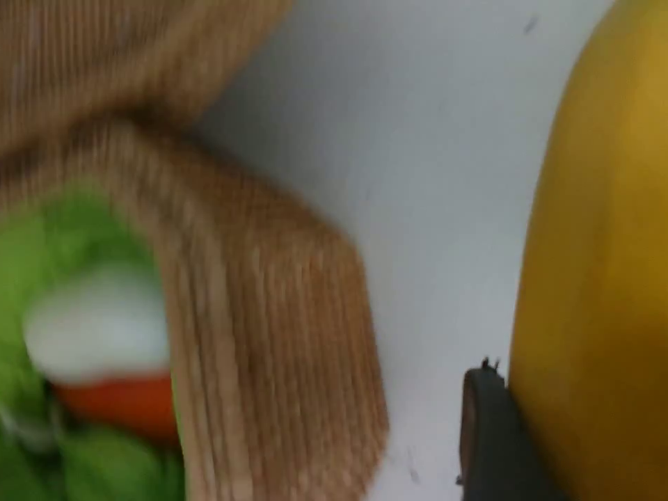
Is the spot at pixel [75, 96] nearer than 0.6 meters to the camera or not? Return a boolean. true
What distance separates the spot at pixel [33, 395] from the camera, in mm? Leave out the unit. 384
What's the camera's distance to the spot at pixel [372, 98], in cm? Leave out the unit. 31.4
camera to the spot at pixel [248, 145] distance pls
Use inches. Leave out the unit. 13.8
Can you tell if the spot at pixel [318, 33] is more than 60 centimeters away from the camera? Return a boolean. false
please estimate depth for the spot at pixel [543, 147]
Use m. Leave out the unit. 0.271
